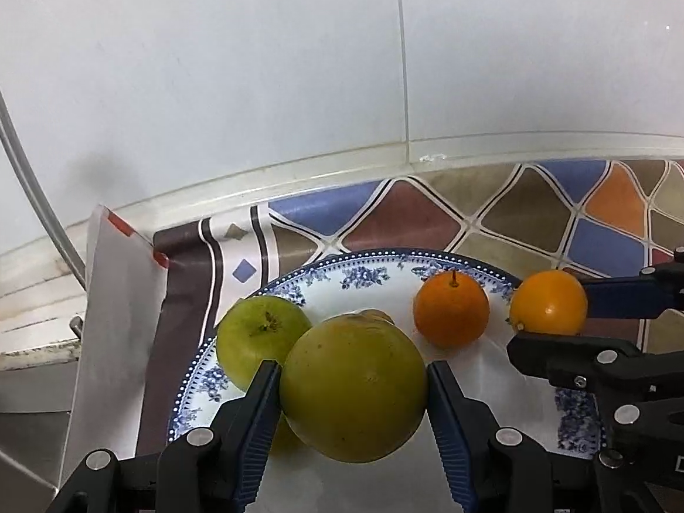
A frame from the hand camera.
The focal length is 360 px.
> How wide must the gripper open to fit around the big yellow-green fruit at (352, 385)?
Approximately 4.4 cm
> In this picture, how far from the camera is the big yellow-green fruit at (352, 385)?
Approximately 9.3 cm
